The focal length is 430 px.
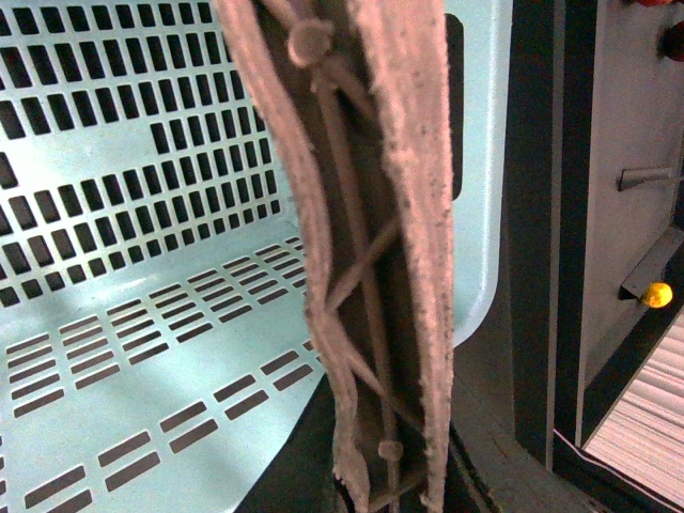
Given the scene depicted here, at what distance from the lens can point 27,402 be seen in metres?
0.242

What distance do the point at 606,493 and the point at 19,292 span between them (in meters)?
1.091

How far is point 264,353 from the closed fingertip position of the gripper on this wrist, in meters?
0.176

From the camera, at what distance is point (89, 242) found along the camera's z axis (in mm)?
297

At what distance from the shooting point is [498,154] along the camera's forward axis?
9.27 inches

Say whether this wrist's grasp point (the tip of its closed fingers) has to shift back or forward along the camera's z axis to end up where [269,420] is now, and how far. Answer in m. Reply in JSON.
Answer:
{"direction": "forward", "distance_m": 0.122}

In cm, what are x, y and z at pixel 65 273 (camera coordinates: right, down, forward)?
(-19.1, 0.8, 29.3)

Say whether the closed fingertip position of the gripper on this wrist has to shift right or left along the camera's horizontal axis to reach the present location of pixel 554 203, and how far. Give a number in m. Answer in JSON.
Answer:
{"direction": "right", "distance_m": 0.283}

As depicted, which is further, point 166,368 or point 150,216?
point 150,216

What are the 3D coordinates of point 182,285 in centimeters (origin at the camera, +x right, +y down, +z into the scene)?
(-12.5, 1.9, 33.3)

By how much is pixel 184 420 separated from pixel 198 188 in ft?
0.595

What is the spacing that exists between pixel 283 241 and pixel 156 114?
0.462 feet

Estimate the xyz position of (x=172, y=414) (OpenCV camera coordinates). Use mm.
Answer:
(-92, 83, 230)

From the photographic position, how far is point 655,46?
0.866 meters

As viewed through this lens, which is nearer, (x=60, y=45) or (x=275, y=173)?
(x=60, y=45)

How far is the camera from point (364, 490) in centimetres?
7.2

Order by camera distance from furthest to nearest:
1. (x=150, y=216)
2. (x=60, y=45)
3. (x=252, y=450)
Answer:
(x=150, y=216) → (x=60, y=45) → (x=252, y=450)

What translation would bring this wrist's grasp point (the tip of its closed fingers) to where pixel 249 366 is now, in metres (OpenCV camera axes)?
(-0.065, 0.041, 0.155)

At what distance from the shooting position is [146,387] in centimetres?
24.7

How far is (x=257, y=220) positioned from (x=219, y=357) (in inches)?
5.72

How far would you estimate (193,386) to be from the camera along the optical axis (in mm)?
246

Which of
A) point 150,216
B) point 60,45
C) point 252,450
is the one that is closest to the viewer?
point 252,450

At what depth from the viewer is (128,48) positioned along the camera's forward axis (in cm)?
28.1

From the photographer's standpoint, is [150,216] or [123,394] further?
[150,216]

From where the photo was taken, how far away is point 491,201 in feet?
0.813

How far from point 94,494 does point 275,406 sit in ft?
0.295

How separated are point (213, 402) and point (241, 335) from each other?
54 mm
